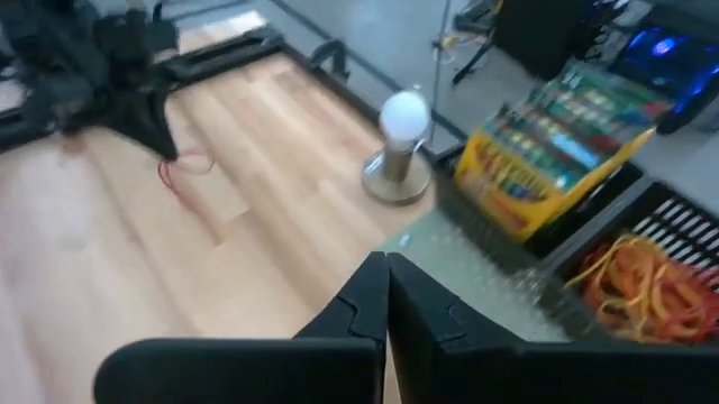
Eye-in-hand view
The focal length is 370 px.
The surface at (280, 171) appears at a camera distance of 21.5 in.
The surface at (560, 36) lies at roughly 79.5 in from the camera.
The z-distance from the camera to the surface at (108, 200) is 19.4 in.
The surface at (352, 257) has a depth from the camera of 18.2 in.
From the viewpoint of this photo, the surface at (488, 43) is 90.5 in away.
Relative to the camera, the surface at (471, 242) sits at a depth of 11.9 in.
In this image, the depth of the surface at (28, 321) is roughly 15.3 in.
The surface at (471, 242) lies at a distance from the surface at (488, 43) of about 93.7 in.
